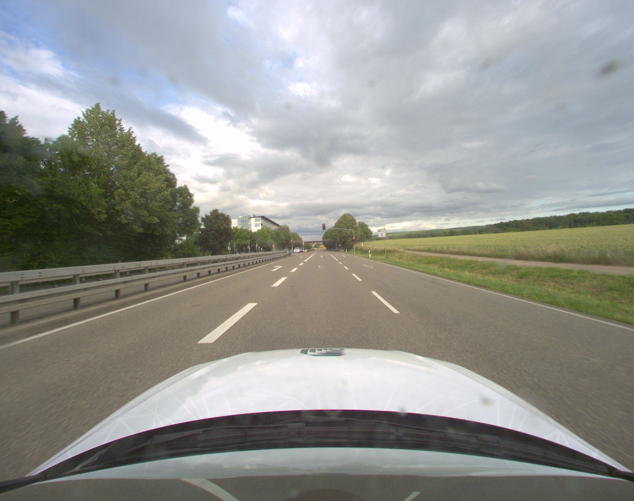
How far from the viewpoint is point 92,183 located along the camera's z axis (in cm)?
1979

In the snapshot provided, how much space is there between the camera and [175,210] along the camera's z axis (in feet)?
106

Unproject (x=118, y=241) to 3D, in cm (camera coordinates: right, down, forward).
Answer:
(-1891, -84, 2574)

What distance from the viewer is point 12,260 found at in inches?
651

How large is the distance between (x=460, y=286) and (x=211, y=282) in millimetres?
10303

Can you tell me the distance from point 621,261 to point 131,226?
31.6 meters

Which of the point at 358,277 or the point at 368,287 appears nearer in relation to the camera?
the point at 368,287

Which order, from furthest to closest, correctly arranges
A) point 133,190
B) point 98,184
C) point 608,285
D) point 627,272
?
1. point 133,190
2. point 98,184
3. point 627,272
4. point 608,285

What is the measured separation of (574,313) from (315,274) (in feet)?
34.9

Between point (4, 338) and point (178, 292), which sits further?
point (178, 292)

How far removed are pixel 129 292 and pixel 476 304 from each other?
36.3 ft

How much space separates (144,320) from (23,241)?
23.6 metres

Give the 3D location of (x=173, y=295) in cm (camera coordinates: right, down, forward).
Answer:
(-475, 148, 898)

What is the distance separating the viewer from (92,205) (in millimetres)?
20414

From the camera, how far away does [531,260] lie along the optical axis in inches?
695

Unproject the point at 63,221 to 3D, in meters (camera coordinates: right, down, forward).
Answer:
(-17.40, -1.97, 18.57)

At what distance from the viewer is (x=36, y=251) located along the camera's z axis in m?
17.6

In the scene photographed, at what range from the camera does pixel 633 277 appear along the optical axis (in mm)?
8856

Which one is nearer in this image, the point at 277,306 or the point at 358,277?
the point at 277,306

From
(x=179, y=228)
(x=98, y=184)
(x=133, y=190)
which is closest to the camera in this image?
(x=98, y=184)

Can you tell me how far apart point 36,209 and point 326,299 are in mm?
18862

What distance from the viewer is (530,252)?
18.3 meters

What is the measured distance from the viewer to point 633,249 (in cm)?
1306
